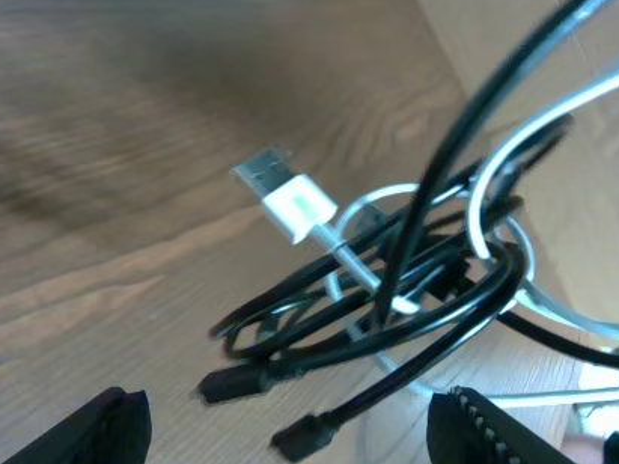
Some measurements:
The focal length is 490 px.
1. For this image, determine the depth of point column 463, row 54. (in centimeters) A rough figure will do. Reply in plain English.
The camera is separated from point column 463, row 54 by 79 cm.
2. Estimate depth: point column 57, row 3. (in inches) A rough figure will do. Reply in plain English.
The distance between the lens and point column 57, row 3 is 13 in.
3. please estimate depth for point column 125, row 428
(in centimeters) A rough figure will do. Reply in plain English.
The camera sees point column 125, row 428 at a depth of 9 cm.
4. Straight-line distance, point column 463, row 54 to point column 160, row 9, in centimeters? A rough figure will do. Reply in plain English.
The distance from point column 463, row 54 to point column 160, row 9 is 54 cm.
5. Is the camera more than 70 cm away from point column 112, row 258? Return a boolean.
False
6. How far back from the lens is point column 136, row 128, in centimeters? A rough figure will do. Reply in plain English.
Point column 136, row 128 appears at a camera distance of 35 cm.
